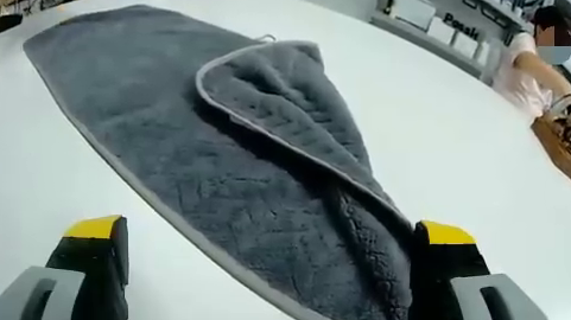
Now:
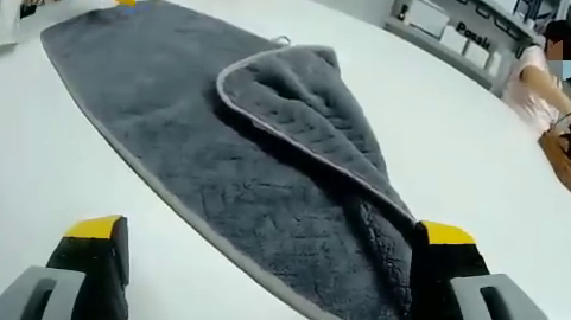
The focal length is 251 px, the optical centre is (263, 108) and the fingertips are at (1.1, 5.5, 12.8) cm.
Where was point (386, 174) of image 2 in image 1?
[368, 166]
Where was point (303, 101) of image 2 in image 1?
[282, 95]
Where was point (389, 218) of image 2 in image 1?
[371, 210]
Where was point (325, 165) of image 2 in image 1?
[304, 157]
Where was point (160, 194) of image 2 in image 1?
[139, 192]
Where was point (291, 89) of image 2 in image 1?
[270, 84]
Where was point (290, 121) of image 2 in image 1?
[268, 115]
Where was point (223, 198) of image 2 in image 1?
[199, 193]
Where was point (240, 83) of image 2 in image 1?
[219, 79]
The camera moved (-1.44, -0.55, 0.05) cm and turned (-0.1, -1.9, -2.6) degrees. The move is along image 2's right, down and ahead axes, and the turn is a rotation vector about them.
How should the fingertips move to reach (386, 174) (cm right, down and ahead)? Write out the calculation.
Match in image 1: (368, 166)
Lens distortion: too large to triangulate
Depth ≈ 21.9 cm
Right of the camera ≈ 12.0 cm
Down from the camera ≈ 6.5 cm
From the fingertips = (right, down, depth) - fingertips = (12.0, 6.5, 21.9) - (1.1, 5.5, 12.8) = (10.9, 1.0, 9.1) cm
Would closing now pinch that exact spot? no
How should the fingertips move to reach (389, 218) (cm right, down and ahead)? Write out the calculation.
Match in image 1: (371, 210)
Lens distortion: too large to triangulate
Depth ≈ 15.9 cm
Right of the camera ≈ 9.5 cm
Down from the camera ≈ 8.3 cm
From the fingertips = (right, down, depth) - fingertips = (9.5, 8.3, 15.9) - (1.1, 5.5, 12.8) = (8.4, 2.8, 3.1) cm
Would closing now pinch that exact spot? no
